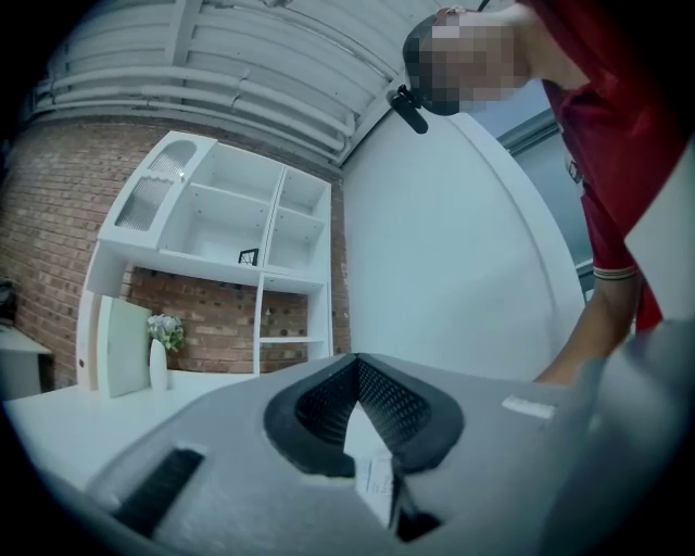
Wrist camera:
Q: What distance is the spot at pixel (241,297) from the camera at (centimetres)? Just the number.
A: 77.2
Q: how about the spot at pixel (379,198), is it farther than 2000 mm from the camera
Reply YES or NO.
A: NO
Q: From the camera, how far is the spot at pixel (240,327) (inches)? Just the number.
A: 28.7
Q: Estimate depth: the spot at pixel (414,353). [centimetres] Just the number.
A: 69.9
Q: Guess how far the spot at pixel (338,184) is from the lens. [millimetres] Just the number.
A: 1527
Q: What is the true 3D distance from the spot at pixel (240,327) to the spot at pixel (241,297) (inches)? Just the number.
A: 6.3
